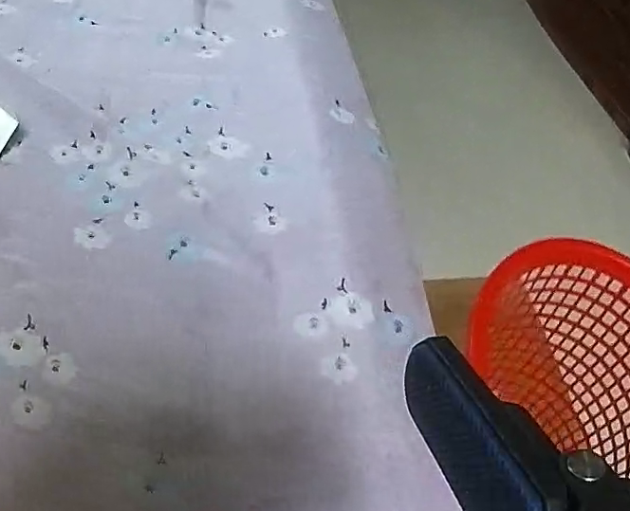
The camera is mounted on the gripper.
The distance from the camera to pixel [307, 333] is 0.31 m.
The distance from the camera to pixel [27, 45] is 0.42 m.
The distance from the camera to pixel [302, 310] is 0.32 m.
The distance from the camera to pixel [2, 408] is 0.24 m.
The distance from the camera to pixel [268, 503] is 0.24 m.
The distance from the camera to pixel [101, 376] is 0.27 m.
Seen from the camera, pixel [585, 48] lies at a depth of 2.36 m.
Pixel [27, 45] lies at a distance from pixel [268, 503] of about 0.41 m.
